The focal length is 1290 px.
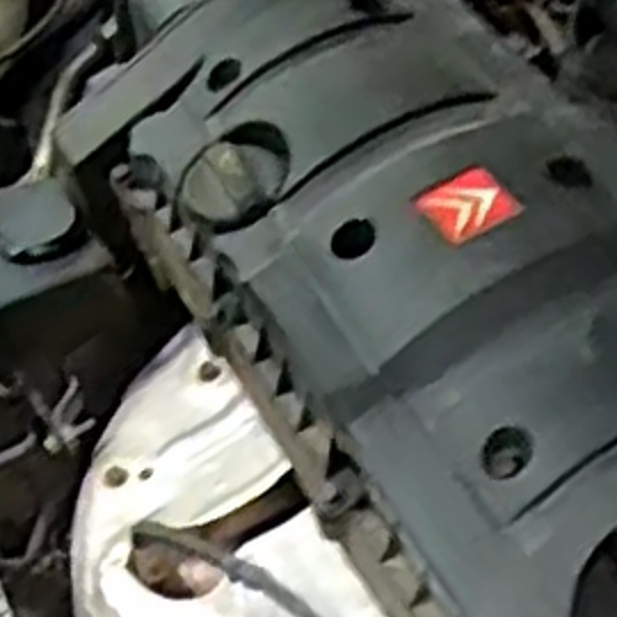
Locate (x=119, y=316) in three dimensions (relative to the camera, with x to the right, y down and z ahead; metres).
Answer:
(-0.108, 0.005, 0.738)

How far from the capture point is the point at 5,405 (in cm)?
72.8

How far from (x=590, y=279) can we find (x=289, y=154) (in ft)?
0.564

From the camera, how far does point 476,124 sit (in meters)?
0.642

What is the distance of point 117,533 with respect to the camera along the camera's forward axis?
2.315 feet

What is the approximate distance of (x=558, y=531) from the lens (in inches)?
20.00

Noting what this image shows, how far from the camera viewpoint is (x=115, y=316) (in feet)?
2.413

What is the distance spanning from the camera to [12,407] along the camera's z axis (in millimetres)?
731

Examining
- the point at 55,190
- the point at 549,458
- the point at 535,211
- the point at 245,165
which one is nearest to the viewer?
the point at 549,458

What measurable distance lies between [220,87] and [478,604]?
1.062 feet

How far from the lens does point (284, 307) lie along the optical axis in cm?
61.2

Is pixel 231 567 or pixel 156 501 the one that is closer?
pixel 231 567

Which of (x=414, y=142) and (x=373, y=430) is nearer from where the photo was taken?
(x=373, y=430)

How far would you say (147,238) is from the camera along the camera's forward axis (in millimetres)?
730

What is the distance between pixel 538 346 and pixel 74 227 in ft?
0.977

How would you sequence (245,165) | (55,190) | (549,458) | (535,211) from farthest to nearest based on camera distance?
1. (55,190)
2. (245,165)
3. (535,211)
4. (549,458)

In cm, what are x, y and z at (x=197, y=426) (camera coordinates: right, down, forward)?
(-6.4, 6.8, 74.6)

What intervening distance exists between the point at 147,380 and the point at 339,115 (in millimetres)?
204

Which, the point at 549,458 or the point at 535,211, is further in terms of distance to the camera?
the point at 535,211

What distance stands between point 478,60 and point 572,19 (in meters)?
0.059

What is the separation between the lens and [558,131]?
0.629 meters

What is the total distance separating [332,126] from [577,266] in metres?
0.174

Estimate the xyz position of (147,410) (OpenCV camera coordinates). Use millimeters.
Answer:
(-95, 60, 761)
